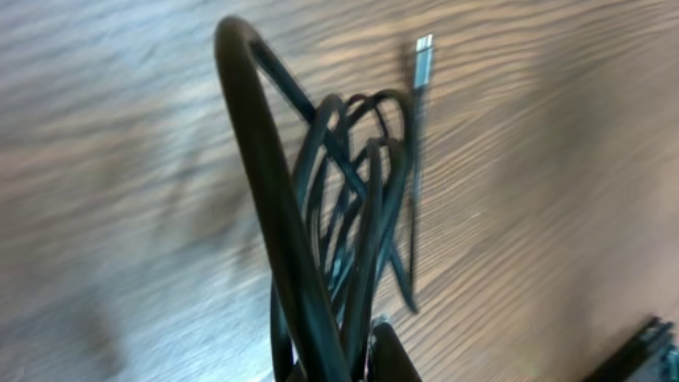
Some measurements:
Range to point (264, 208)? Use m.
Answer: 0.063
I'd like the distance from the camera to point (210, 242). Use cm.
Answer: 22.4
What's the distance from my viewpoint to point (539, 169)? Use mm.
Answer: 327
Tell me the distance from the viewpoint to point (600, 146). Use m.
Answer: 0.357
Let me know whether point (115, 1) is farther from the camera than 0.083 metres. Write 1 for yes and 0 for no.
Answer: 1
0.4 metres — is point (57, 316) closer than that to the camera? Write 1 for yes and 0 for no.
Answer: 1
